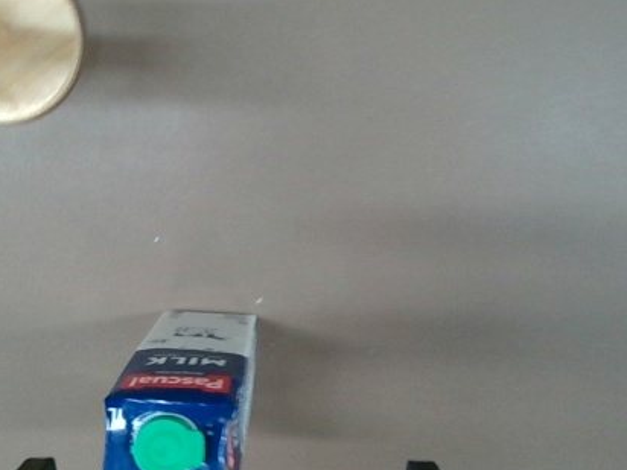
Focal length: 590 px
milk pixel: column 175, row 449
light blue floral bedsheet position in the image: no light blue floral bedsheet in view
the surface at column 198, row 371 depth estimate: 330 millimetres
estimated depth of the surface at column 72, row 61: 441 millimetres
